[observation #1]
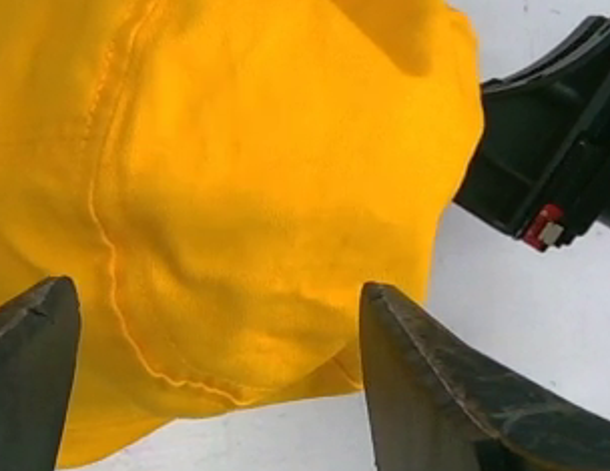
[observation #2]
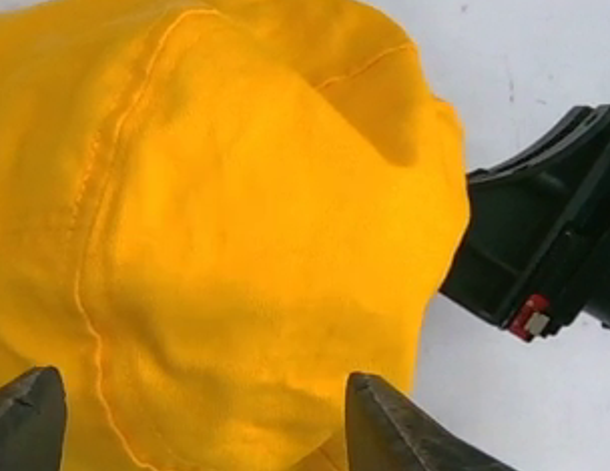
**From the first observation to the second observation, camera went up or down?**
Up.

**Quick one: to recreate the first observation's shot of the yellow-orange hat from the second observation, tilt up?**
No.

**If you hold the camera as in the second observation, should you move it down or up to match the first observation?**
Down.

